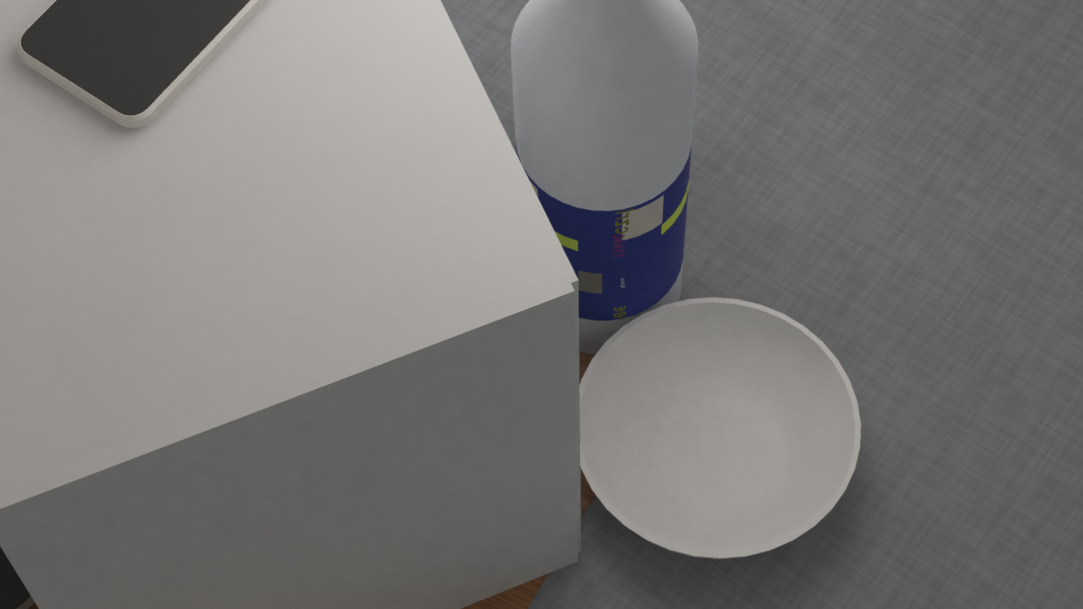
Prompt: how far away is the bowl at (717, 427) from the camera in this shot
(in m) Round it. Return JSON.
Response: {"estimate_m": 1.20}

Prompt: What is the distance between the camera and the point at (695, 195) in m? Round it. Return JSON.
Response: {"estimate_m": 1.27}

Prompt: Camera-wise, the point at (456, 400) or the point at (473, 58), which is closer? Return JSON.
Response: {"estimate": "point at (456, 400)"}

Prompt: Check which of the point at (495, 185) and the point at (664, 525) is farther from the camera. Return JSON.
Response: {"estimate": "point at (664, 525)"}

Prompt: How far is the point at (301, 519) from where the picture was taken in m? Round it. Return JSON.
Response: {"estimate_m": 0.98}

